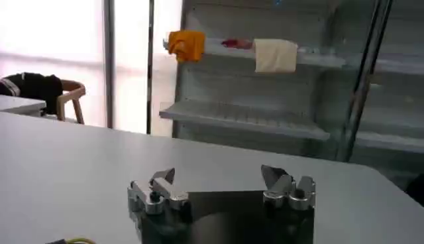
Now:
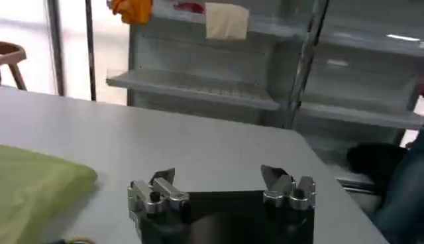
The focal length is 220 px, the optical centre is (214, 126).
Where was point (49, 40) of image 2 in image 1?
[103, 77]
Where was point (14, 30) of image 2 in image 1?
[77, 70]
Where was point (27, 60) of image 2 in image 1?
[85, 95]
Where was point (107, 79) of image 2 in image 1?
[160, 112]
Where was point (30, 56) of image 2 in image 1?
[87, 92]
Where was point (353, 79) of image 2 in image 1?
[407, 105]
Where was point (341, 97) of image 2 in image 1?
[394, 125]
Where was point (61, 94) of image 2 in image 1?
[110, 126]
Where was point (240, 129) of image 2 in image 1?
[314, 165]
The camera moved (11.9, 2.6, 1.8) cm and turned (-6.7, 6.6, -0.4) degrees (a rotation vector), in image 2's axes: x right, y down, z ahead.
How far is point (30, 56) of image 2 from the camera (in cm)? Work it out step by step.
In image 1: (87, 92)
Lens distortion: small
With the camera's turn undone = (87, 92) rotated by (6.7, -6.6, 0.4) degrees = (47, 60)
Shift in x = 47 - 30 = 17 px
Pixels from centre = 47 - 214 = -167 px
Depth = (focal length * move right - pixels from centre * move ahead) / shift = (220 * 11.9 - (-167) * 1.8) / 17 = (2618 - (-300.6)) / 17 = 2918.6 / 17 = 171.7 cm
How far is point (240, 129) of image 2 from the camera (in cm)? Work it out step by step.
In image 1: (314, 165)
Lens distortion: small
With the camera's turn undone = (314, 165) rotated by (6.7, -6.6, 0.4) degrees = (284, 138)
Shift in x = 284 - 240 = 44 px
Pixels from centre = 284 - 214 = 70 px
Depth = (focal length * move right - pixels from centre * move ahead) / shift = (220 * 11.9 - 70 * 1.8) / 44 = (2618 - 126) / 44 = 2492 / 44 = 56.6 cm
